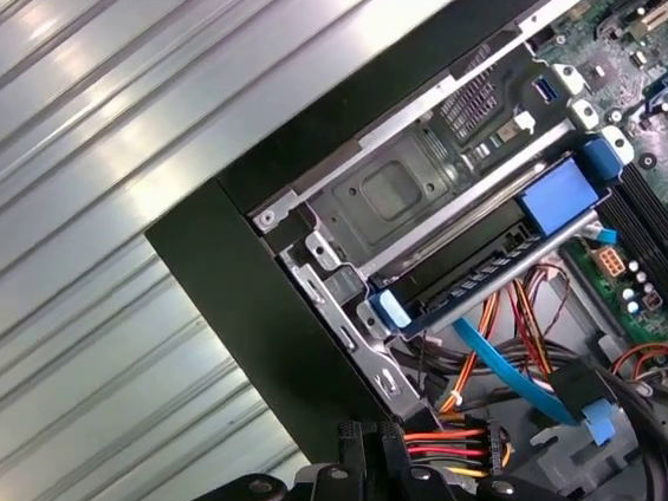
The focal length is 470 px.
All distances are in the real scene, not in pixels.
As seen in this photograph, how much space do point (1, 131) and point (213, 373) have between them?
0.807 feet

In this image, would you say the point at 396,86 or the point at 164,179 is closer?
the point at 396,86

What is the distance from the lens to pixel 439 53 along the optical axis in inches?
6.91

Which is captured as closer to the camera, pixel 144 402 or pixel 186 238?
pixel 186 238

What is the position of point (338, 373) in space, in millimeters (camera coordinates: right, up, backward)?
(2, -47, -177)

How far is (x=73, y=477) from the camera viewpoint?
1.177ft

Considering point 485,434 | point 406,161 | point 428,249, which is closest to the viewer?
point 485,434

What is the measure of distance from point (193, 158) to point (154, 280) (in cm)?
9.8

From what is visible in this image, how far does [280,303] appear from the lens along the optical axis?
0.178 m

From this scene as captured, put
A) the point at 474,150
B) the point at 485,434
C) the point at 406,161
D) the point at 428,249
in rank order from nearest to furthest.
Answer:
the point at 485,434
the point at 428,249
the point at 474,150
the point at 406,161

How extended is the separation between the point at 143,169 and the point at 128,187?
0.018 m

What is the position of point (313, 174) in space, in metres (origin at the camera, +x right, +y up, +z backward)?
(-0.008, 0.030, -0.182)

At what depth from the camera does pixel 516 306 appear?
0.291 m

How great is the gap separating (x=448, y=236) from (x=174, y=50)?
0.892 ft

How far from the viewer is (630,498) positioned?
30.1cm

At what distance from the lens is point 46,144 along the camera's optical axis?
358mm

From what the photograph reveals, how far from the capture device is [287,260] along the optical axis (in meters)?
0.184

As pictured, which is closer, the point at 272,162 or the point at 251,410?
the point at 272,162

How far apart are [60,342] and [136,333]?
6.0cm

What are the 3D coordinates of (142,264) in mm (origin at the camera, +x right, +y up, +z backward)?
(-147, -11, -359)

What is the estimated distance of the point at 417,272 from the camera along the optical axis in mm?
196

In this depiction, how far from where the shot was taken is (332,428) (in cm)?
17.7

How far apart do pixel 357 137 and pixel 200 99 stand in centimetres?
21.7
